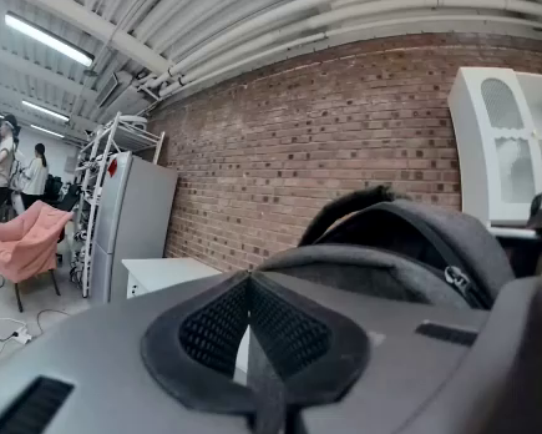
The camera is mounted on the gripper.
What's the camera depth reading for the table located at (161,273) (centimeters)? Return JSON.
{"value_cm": 109.1}
